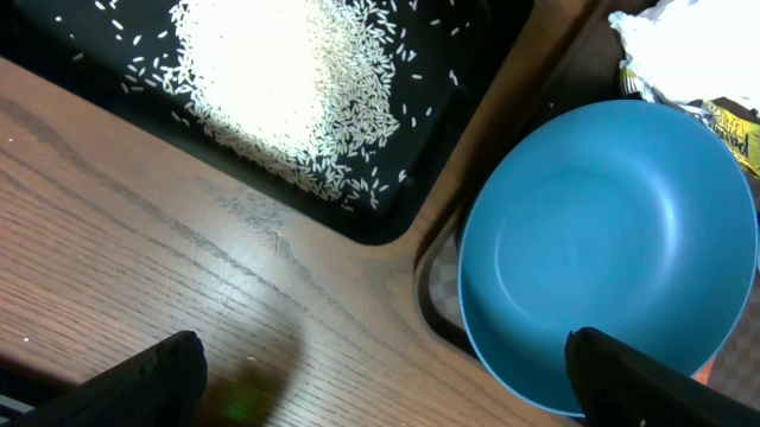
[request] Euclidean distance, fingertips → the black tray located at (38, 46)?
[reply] 27.0cm
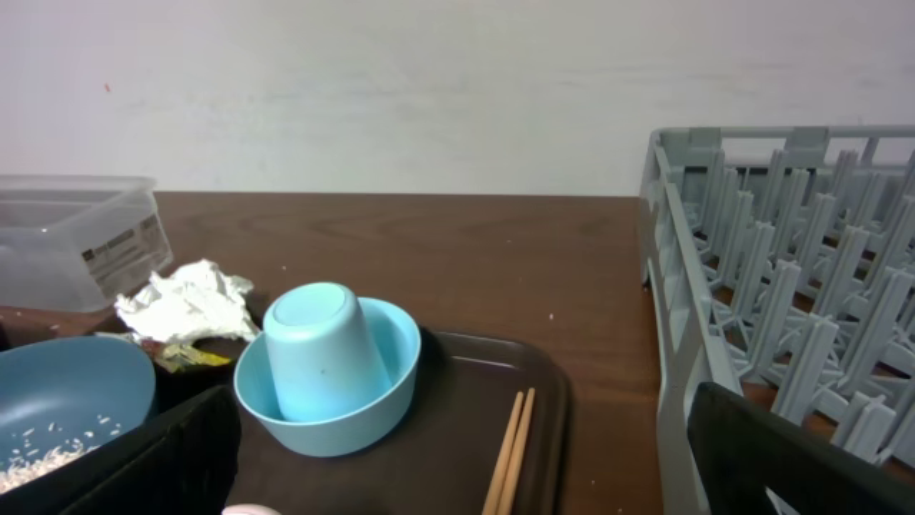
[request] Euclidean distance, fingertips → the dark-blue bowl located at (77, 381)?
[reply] 38.2cm
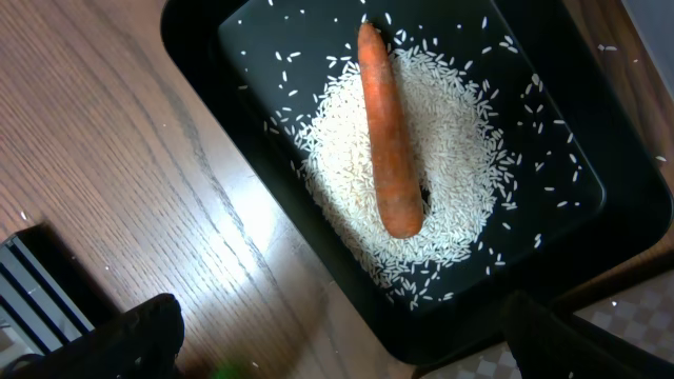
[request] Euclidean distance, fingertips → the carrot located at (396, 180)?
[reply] 12.7cm
